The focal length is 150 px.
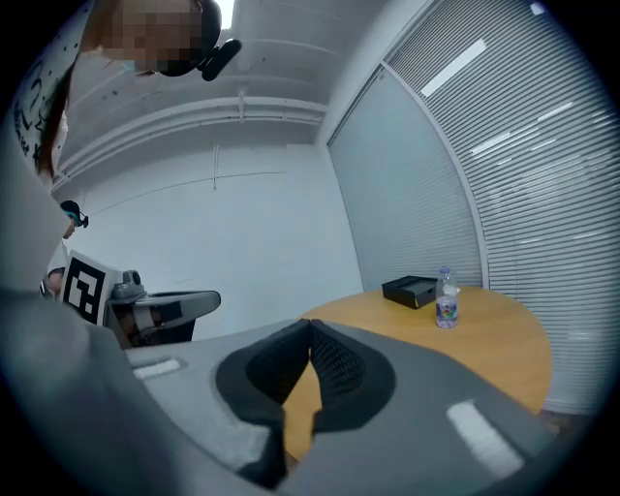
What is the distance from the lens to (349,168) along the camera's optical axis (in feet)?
4.490

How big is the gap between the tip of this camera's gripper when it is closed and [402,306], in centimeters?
68.7

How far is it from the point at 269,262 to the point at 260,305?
446 millimetres

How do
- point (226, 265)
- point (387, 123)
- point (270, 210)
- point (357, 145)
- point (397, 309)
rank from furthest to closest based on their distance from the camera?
point (270, 210) → point (226, 265) → point (357, 145) → point (387, 123) → point (397, 309)

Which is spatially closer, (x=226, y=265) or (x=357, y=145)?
(x=357, y=145)

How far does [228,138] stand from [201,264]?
64.91 inches

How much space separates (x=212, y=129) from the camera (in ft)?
4.866

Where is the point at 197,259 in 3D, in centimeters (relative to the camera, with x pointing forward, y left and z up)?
(123.6, 113.2, -14.1)

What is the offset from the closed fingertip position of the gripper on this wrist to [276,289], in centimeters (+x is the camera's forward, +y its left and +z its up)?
(130.3, 33.7, -39.1)

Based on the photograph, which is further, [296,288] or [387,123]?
[296,288]

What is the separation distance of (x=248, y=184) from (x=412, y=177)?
157.3cm

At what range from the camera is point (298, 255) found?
1534 millimetres

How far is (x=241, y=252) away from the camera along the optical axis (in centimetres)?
137.9

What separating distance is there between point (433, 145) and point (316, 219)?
1.280 meters

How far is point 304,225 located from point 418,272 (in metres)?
1.175

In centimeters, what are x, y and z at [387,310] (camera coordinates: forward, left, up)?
(59.2, -35.3, -30.1)

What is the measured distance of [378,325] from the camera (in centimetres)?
48.8

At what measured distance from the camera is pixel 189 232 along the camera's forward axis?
49.14 inches

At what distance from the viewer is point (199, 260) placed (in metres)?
1.241

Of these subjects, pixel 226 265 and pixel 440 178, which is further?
pixel 226 265

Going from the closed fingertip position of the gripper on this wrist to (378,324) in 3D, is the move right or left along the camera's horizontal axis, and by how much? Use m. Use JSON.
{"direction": "right", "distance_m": 0.270}

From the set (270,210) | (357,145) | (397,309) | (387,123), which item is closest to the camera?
(397,309)

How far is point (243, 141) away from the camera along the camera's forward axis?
1590 mm

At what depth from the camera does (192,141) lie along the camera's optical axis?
137.3cm

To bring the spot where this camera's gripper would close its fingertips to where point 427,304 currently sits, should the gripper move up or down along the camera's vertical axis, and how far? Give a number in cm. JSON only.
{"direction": "down", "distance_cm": 21.4}

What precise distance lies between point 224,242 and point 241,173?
0.827 meters

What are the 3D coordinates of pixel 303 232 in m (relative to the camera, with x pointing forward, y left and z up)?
(1.597, 0.079, 0.143)
